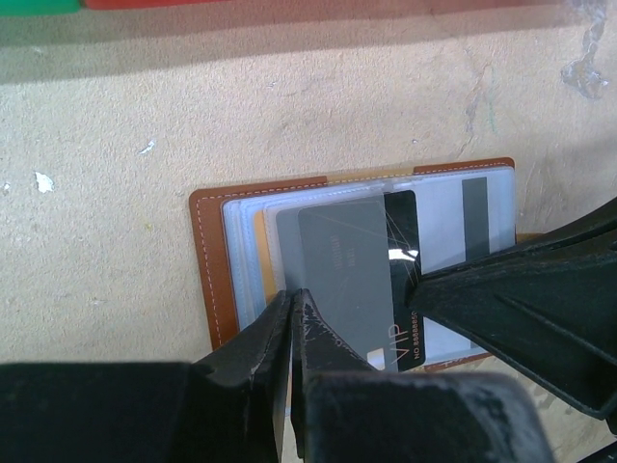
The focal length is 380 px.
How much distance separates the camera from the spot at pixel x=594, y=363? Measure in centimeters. The camera is 14.1cm from the spot at pixel x=594, y=363.
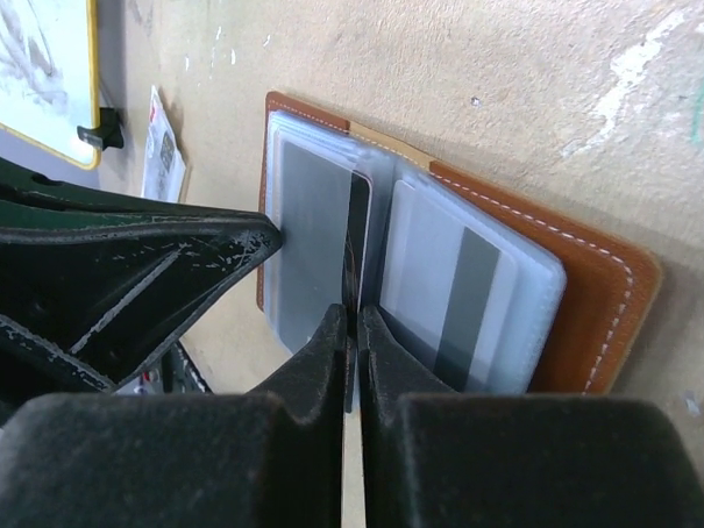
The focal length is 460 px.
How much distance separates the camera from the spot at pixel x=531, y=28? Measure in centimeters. The camera is 9.8cm from the spot at pixel x=531, y=28.
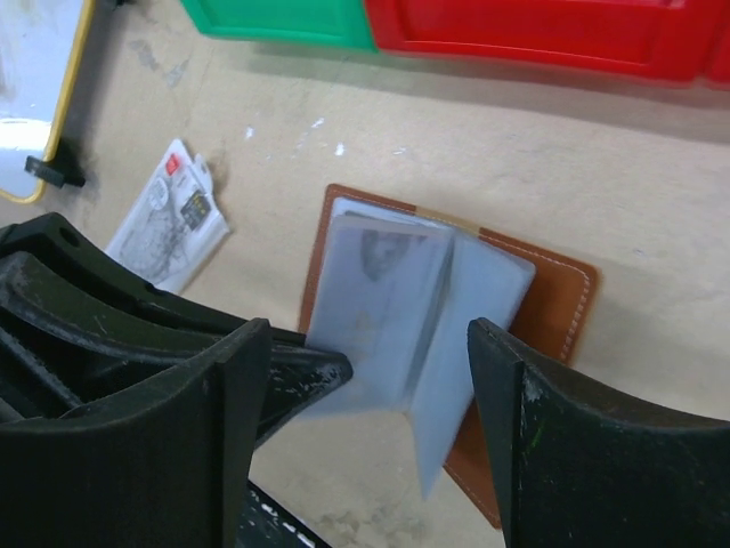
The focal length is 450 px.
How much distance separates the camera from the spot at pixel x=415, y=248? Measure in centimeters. The camera is 18.7cm from the spot at pixel x=415, y=248.
